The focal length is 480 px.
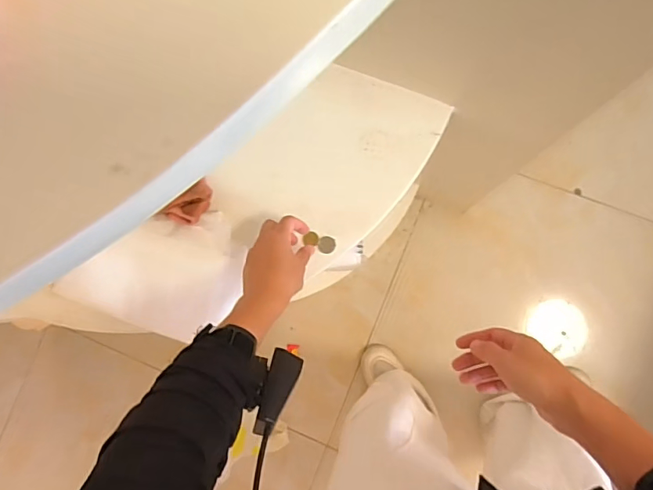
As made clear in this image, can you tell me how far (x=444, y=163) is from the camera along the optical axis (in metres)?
1.173

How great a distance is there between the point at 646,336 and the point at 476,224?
0.520 metres

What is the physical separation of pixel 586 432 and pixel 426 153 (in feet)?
1.175

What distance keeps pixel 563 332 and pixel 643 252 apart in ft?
0.937

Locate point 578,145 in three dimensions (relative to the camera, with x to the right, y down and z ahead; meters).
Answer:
(0.592, -0.235, 1.138)

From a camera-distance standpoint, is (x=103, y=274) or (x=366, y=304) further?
(x=366, y=304)

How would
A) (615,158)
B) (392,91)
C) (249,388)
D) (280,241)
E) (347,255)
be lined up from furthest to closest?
(615,158) → (347,255) → (392,91) → (280,241) → (249,388)

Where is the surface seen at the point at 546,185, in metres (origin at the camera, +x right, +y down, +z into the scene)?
(0.525, -0.141, 1.152)

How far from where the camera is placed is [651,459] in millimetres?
320

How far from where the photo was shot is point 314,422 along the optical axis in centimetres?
120.3

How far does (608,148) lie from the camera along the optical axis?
113.0 centimetres

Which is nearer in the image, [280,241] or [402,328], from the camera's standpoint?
[280,241]

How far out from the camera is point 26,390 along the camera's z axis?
50.10 inches

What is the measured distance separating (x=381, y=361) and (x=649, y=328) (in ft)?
2.249

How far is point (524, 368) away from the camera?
40.5 cm

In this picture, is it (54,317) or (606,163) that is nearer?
(54,317)

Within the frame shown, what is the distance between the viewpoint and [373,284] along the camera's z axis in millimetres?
1202

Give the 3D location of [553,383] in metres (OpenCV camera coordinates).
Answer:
(0.181, 0.110, 0.386)

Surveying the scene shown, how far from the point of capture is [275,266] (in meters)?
0.500

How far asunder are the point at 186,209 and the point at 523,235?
88.6 centimetres

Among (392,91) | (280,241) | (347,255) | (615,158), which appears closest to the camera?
(280,241)

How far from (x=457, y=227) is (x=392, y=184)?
0.625 metres

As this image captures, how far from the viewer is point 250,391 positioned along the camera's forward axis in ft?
1.310
